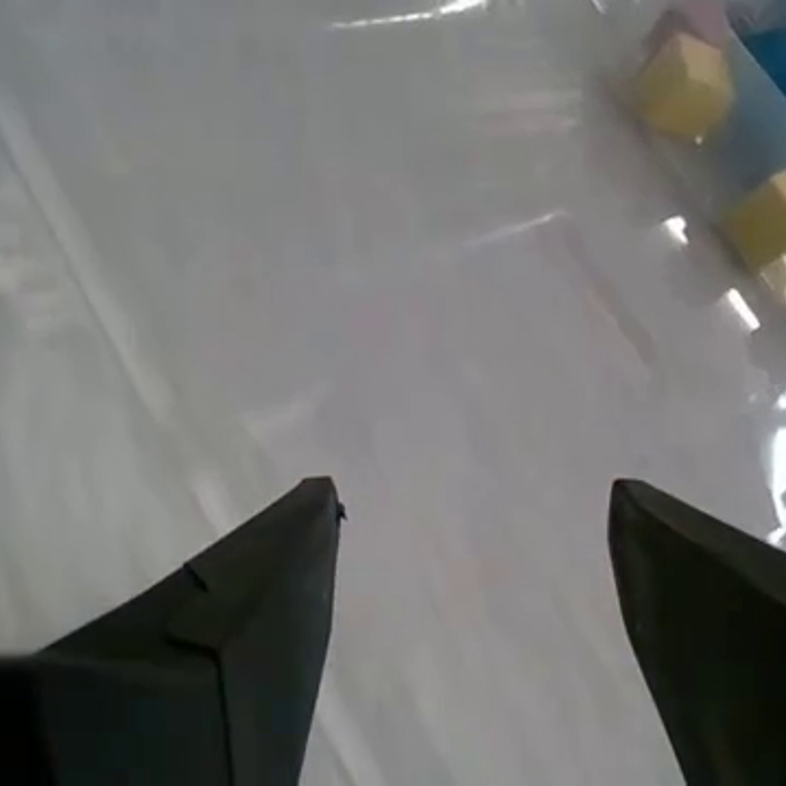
Query: Relative to my gripper, is the tan block at [684, 90] on the left or the right? Tell me briefly.
Result: right
Query: Tell me how much farther the gripper must advance to line up with the tan block at [684, 90]. Answer in a sentence.
Result: The tan block at [684, 90] is 24.8 centimetres ahead.
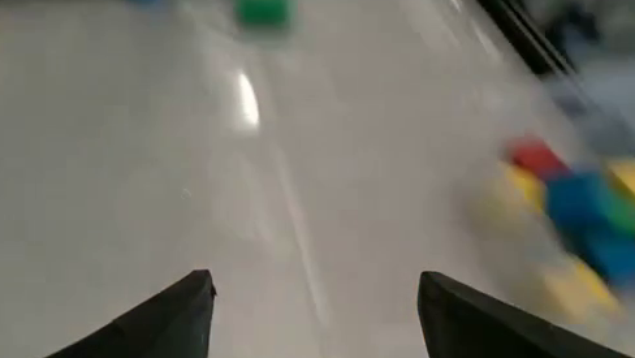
Query: Relative to my gripper, is the blue block at [614, 253] on the left or the right? Tell me briefly.
Result: right
Query: Tell me how much farther the gripper must advance to line up with the green block at [255, 12]. Answer in a sentence.
Result: The green block at [255, 12] is 37.3 centimetres ahead.
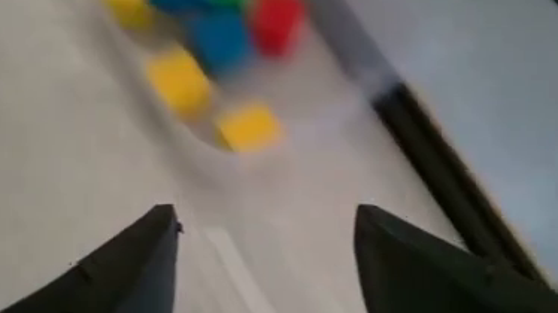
Query: Tell me how much farther the gripper must advance to line up with the blue block at [220, 38]. Answer in a sentence.
Result: The blue block at [220, 38] is 20.8 centimetres ahead.
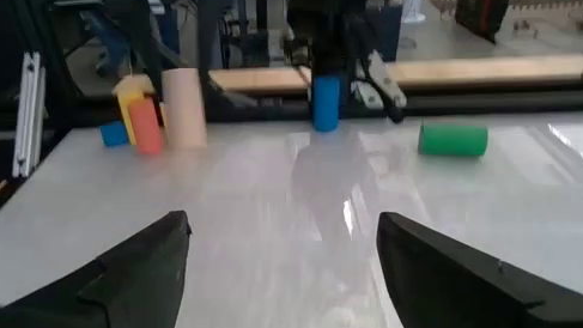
Query: Tell me how much farther the gripper must advance to line up with the blue cylinder at [326, 86]. Answer in a sentence.
Result: The blue cylinder at [326, 86] is 36.0 centimetres ahead.
